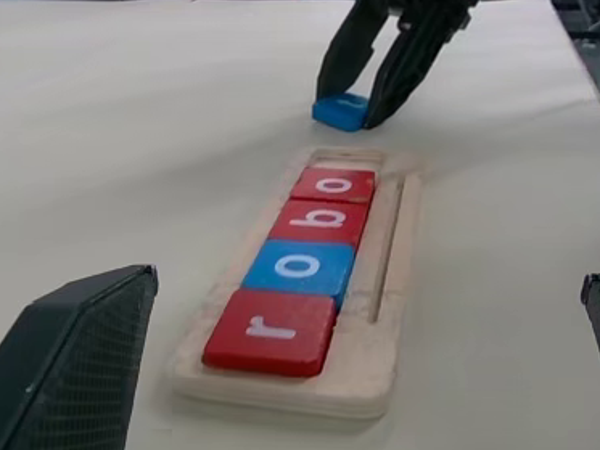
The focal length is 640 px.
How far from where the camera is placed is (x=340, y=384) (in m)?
0.156

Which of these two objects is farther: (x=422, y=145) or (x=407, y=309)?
(x=422, y=145)

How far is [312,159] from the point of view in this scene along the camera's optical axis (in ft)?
0.952

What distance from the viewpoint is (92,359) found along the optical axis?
75mm

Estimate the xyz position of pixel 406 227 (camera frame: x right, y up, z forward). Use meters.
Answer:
(0.038, -0.001, 0.229)

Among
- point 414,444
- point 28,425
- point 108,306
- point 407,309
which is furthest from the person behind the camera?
point 407,309

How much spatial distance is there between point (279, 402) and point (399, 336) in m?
0.040

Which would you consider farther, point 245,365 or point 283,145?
point 283,145

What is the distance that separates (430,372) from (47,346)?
0.399ft

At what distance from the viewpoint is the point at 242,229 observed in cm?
24.7

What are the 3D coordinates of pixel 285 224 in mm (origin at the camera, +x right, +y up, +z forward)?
(-5, 0, 226)

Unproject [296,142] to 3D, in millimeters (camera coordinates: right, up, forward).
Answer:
(-2, 42, 327)

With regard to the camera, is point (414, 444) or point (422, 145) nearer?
point (414, 444)

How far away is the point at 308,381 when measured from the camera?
158mm

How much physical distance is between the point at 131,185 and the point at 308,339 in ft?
0.493

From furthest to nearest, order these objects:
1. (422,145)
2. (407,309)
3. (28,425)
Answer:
(422,145) > (407,309) > (28,425)

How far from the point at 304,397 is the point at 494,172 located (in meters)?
0.168

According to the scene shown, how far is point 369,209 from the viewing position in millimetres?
241

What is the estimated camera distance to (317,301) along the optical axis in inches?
7.17

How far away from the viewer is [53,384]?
6.5cm

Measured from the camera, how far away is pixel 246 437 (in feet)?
0.497

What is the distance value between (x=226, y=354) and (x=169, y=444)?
0.026 metres

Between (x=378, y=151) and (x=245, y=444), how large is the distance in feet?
0.577
